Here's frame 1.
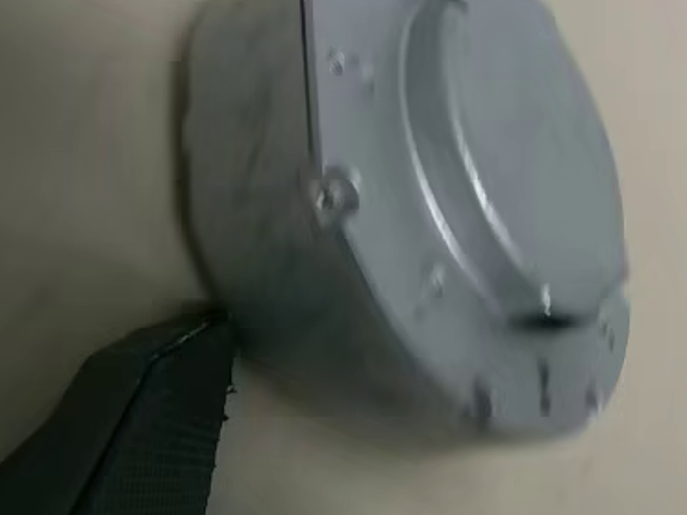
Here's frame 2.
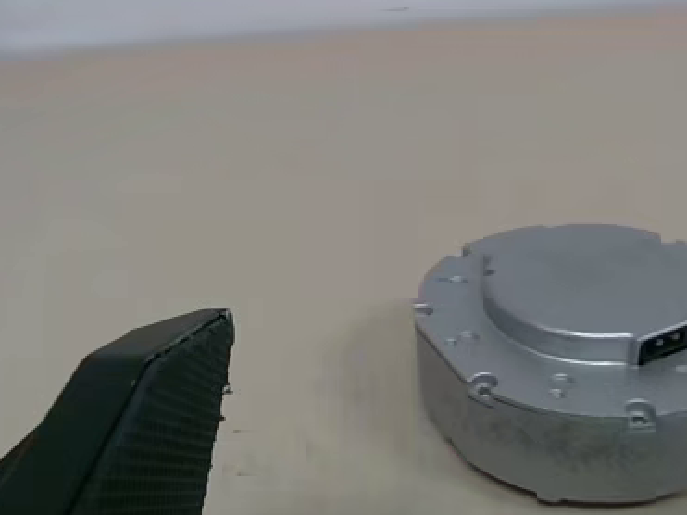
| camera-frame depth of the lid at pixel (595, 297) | 6.7 in |
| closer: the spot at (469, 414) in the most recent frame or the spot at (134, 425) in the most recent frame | the spot at (134, 425) in the most recent frame |
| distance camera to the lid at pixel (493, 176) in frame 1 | 3.8 in |
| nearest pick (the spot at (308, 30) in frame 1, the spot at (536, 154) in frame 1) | the spot at (308, 30) in frame 1 |
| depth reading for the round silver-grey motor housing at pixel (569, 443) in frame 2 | 6.0 in |
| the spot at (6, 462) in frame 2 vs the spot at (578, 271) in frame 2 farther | the spot at (578, 271) in frame 2 |
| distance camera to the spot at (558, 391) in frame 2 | 6.1 in |
